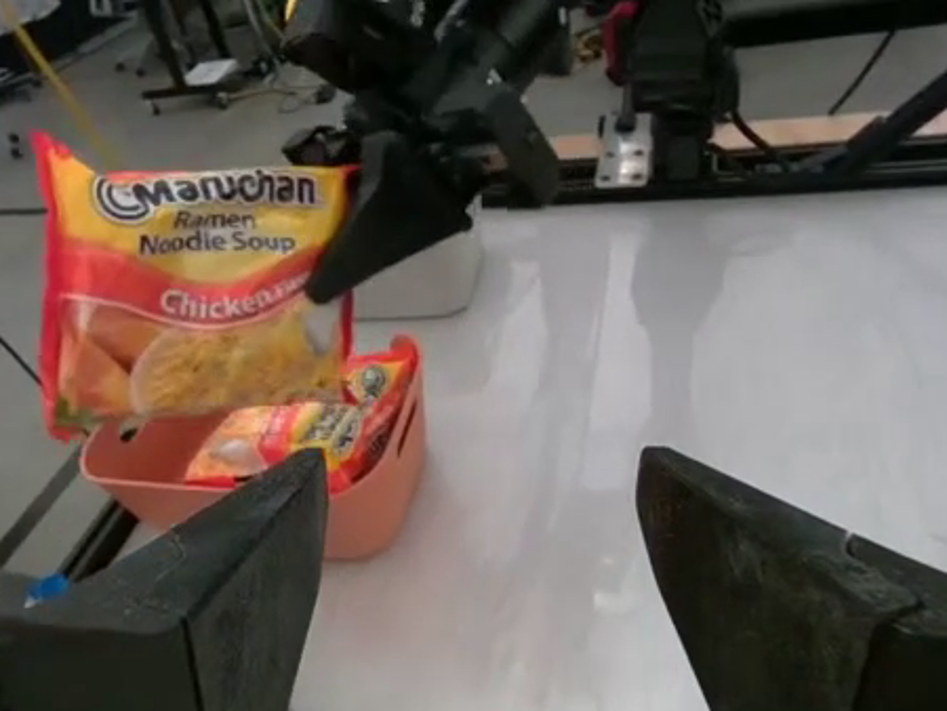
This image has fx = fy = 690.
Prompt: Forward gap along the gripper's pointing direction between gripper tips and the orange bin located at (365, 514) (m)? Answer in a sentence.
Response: Moving straight along its axis, the tool tip reaches the level of the orange bin after 0.236 meters.

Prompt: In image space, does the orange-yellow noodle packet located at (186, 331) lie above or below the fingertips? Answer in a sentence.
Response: The orange-yellow noodle packet located at (186, 331) appears above the fingertips in the shot.

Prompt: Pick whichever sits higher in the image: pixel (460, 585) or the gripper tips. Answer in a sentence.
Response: In the image, the gripper tips appear higher than pixel (460, 585).

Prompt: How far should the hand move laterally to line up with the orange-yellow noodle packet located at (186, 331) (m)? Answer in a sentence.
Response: Lining my fingers up with the orange-yellow noodle packet located at (186, 331) takes a sideways move of 0.113 meters left.

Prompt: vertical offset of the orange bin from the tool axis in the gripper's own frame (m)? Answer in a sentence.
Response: The end-effector-frame vertical offset from the gripper line to the orange bin comes out to 0.151 meters down.

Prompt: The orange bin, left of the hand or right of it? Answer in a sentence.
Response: Relative to my fingers, the orange bin is on my left.

